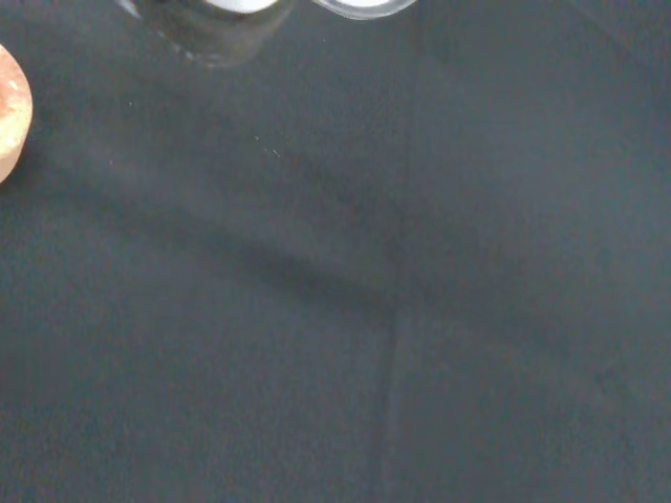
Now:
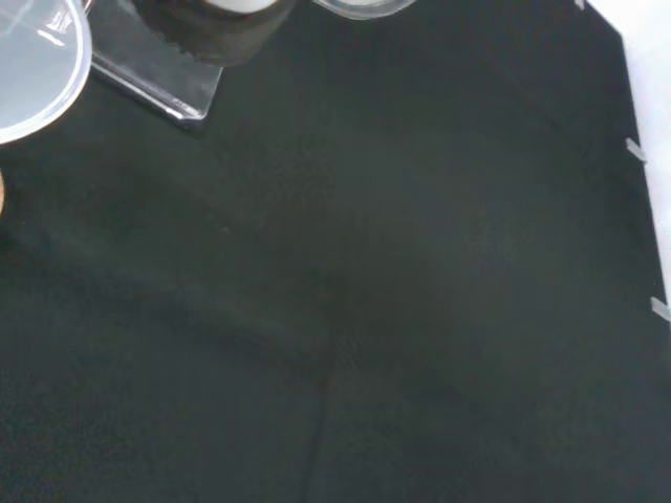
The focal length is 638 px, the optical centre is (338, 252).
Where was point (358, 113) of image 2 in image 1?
[410, 33]
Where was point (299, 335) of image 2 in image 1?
[359, 267]
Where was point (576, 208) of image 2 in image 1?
[650, 137]
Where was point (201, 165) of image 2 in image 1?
[245, 84]
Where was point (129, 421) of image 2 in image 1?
[182, 354]
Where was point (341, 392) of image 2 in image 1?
[407, 328]
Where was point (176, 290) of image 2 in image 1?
[225, 217]
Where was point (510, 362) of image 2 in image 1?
[588, 299]
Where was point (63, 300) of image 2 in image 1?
[104, 224]
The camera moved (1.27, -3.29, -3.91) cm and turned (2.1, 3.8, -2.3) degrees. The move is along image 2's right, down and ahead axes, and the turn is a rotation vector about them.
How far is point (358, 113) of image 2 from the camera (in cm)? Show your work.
Match in image 1: (410, 33)
Lens distortion: small
Without the rotation = (410, 33) rotated by (-2.1, -3.8, 2.3) degrees = (375, 62)
Parallax in y = 62 - 113 = -51 px
Pixels from centre = 62 - 252 = -190 px
Depth = (focal length * move down - pixels from centre * move ahead) / parallax = (638 * (-3.29) - (-190) * (-3.91)) / (-51) = (-2099.02 - 742.9) / (-51) = -2841.92 / (-51) = 55.7 cm
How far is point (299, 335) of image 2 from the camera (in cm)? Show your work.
Match in image 1: (359, 267)
Lens distortion: small
Without the rotation = (359, 267) rotated by (-2.1, -3.8, 2.3) degrees = (316, 290)
Parallax in y = 290 - 335 = -45 px
Pixels from centre = 290 - 252 = 38 px
Depth = (focal length * move down - pixels from centre * move ahead) / parallax = (638 * (-3.29) - 38 * (-3.91)) / (-45) = (-2099.02 - (-148.58)) / (-45) = -1950.44 / (-45) = 43.3 cm
